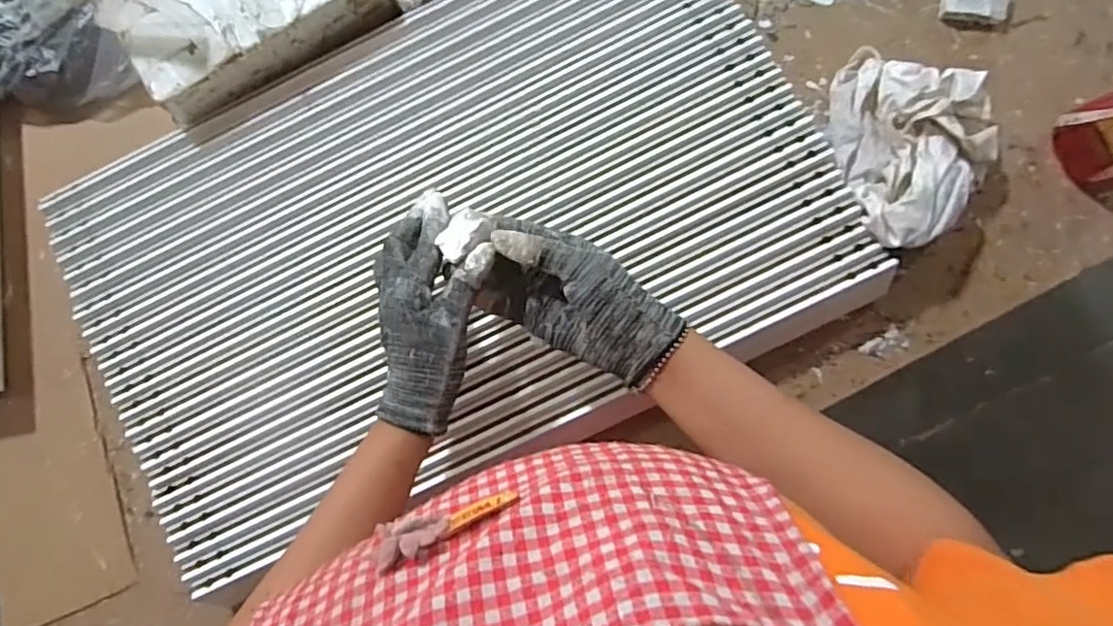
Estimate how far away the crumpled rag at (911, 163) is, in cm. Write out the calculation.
Edges: (911, 62), (911, 251)
Real size ~ 16.1 cm
Apparent size = 251 - 62 = 189 px
Focal length ~ 620 px
Distance from the camera = focal length * real size / apparent size = 620 * 16.1 / 189 = 52.8 cm
